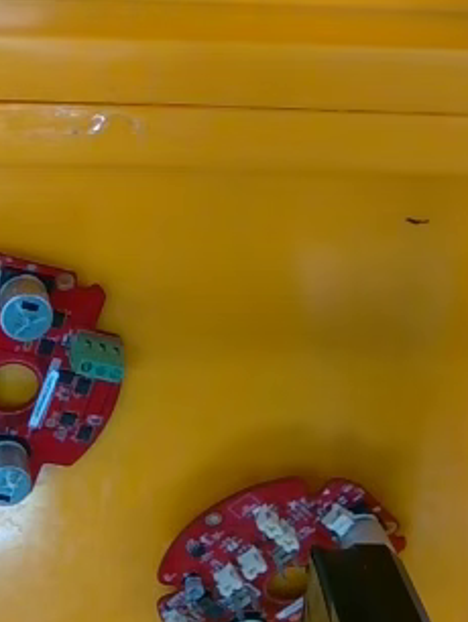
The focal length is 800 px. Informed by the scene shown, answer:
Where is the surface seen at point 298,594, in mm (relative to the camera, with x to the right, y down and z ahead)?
(23, 108, 330)

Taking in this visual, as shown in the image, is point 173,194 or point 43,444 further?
point 43,444

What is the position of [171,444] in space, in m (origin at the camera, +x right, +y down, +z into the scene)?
(-0.023, 0.047, 0.297)

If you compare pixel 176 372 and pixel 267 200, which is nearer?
pixel 267 200

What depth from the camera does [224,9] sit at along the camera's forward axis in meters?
0.233

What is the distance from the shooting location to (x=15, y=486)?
10.55 inches

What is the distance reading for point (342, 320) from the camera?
0.287 m

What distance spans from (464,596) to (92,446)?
166 millimetres

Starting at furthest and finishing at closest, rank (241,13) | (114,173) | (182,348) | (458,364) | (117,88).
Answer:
(458,364), (182,348), (114,173), (241,13), (117,88)

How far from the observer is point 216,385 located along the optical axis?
0.952 ft

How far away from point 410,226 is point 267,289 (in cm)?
5.2

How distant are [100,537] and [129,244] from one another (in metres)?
0.117

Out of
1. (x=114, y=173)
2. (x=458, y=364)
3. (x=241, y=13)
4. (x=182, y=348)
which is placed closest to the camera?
(x=241, y=13)

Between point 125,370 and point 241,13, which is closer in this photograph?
point 241,13

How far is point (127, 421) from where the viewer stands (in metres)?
0.291

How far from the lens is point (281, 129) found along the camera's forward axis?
18.8cm

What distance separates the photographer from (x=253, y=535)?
0.302 m

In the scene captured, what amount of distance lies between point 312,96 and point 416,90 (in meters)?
0.025

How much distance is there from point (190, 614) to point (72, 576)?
1.83 inches

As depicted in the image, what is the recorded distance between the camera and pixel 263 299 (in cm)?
27.9

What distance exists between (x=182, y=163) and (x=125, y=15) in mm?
56

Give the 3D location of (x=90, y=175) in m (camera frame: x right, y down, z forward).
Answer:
(-0.045, -0.043, 0.249)

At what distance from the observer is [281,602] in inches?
12.95
